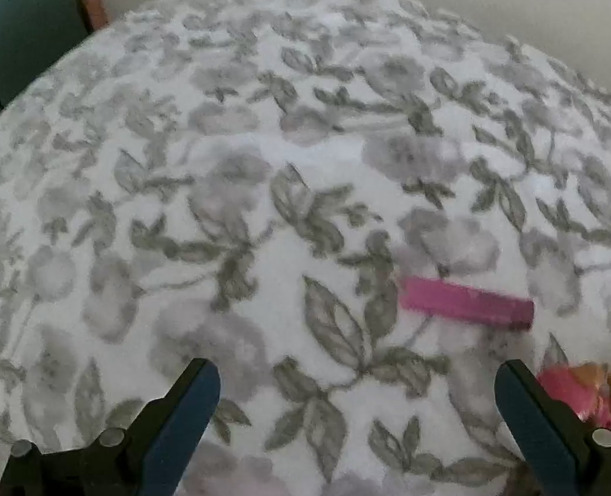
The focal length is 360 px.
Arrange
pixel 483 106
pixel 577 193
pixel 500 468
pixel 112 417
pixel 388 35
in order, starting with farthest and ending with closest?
pixel 388 35, pixel 483 106, pixel 577 193, pixel 112 417, pixel 500 468

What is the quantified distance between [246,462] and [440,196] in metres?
0.20

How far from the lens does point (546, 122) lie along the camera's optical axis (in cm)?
26.4

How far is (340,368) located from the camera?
0.18 meters

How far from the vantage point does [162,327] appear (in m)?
0.21

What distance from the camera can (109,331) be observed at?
0.680 feet

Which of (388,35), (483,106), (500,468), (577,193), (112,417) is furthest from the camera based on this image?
(388,35)

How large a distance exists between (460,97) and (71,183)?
362mm

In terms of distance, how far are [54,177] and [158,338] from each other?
0.22 m

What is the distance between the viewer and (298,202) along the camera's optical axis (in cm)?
23.8

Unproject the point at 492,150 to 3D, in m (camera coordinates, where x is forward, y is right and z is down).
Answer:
(0.242, 0.141, -0.077)

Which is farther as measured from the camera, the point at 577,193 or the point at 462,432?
the point at 577,193

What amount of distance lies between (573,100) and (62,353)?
0.51m

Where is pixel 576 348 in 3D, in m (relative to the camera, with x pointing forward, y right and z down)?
(0.170, 0.166, 0.062)

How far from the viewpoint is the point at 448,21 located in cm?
36.2

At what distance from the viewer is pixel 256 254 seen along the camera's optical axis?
0.732 ft

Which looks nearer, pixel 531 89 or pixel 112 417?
pixel 112 417

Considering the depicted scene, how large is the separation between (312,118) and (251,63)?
4.64 inches

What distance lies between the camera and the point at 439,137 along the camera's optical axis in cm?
24.6

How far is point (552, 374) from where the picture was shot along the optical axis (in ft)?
0.47

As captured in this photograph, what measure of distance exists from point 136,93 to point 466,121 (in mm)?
331

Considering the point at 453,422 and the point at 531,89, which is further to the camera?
the point at 531,89

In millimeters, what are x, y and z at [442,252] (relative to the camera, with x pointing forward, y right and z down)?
(212, 84, 2)
